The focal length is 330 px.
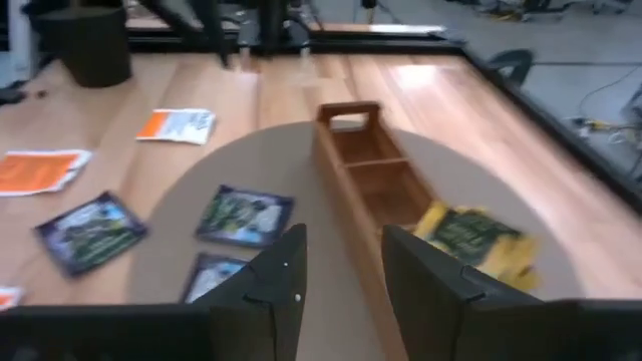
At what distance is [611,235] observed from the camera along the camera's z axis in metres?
0.316

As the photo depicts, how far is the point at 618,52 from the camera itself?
3168 millimetres

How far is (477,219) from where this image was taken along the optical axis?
220 millimetres

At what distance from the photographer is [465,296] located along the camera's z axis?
0.061 m

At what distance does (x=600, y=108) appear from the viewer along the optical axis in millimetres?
2302

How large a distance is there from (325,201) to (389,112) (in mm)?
204

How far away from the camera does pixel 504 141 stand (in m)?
0.426

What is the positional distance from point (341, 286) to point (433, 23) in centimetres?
393.8

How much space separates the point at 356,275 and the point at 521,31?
13.874 ft

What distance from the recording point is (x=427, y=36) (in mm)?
663

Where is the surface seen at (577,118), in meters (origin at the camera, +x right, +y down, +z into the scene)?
(1.736, -0.422, 2.172)

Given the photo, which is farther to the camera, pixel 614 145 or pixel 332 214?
pixel 614 145

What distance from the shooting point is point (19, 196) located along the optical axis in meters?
0.304

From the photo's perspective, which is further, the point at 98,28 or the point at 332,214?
the point at 98,28

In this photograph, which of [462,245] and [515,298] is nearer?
[515,298]

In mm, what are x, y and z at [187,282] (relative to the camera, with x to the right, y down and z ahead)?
(-101, 77, 248)

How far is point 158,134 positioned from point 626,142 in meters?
2.628

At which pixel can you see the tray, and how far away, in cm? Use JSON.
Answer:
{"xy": [371, 164], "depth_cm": 29.2}
